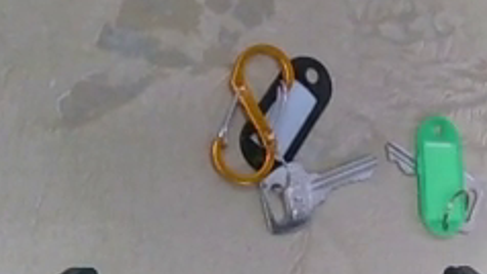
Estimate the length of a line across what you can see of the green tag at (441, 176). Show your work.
Actual size ≈ 4.9 cm
Opposite edges: (436, 117), (447, 237)
Size in the image = √((447 - 436)² + (237 - 117)²) = 121 px
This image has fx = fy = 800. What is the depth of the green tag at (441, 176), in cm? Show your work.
Distance from the camera = focal length × actual size / size in the image = 800 × 4.9 / 121 = 32.4 cm
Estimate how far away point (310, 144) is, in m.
0.299
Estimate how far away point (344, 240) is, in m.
0.303
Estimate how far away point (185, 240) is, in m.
0.271
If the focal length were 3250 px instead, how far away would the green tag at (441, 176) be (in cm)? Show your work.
Distance from the camera = focal length × actual size / size in the image = 3250 × 4.9 / 121 = 131.6 cm
